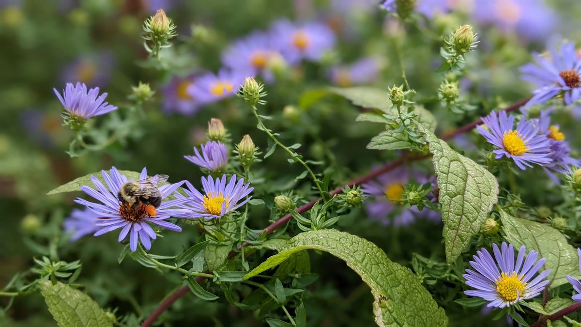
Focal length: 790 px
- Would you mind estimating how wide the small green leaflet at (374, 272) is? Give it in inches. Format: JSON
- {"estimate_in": 0.8}
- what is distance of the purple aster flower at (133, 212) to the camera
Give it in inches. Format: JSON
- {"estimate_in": 9.4}
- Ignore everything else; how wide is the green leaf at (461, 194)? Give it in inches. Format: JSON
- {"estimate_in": 0.7}
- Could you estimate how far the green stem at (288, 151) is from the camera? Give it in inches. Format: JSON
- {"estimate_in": 10.1}
